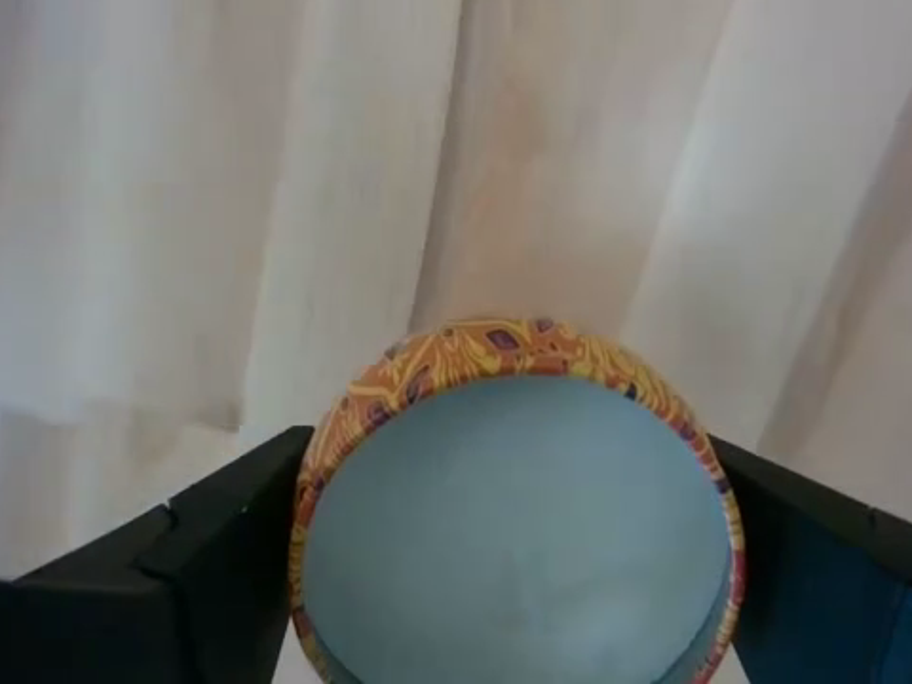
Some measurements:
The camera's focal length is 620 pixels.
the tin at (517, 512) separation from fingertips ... 25 millimetres.
